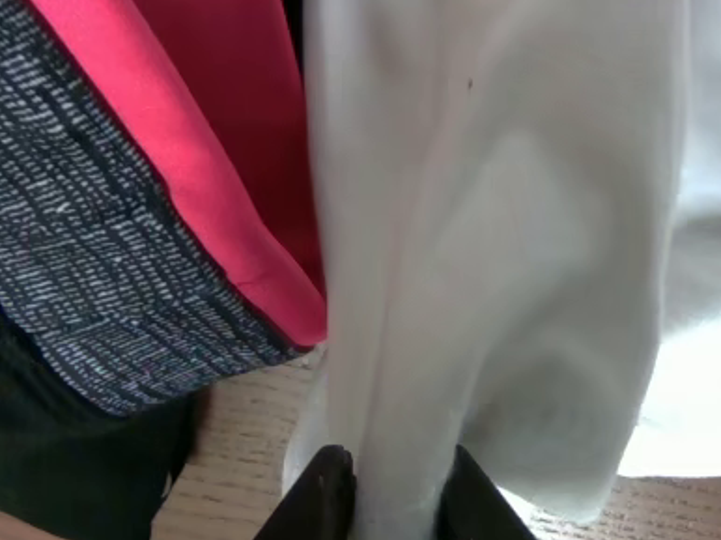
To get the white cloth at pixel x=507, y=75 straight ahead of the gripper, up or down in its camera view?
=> up
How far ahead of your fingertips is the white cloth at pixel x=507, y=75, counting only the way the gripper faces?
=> approx. 5.5 cm
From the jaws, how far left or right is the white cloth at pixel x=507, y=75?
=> right by 2.4 cm
